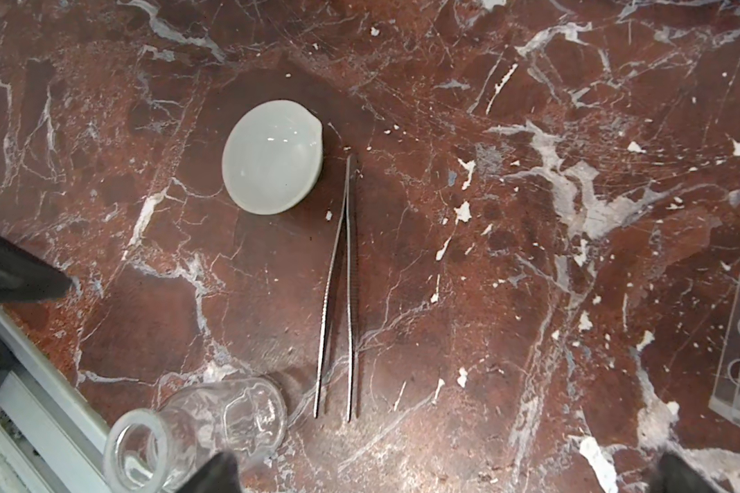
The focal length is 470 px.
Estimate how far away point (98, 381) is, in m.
0.307
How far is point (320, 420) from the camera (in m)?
0.260
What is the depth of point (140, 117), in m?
0.343
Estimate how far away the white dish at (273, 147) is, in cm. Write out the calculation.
Actual size ≈ 6.5 cm
Edges: (272, 101), (272, 213)
Size in pixels = 213 - 101 = 112 px
Distance = focal length × actual size / size in pixels = 470 × 6.5 / 112 = 27.3 cm
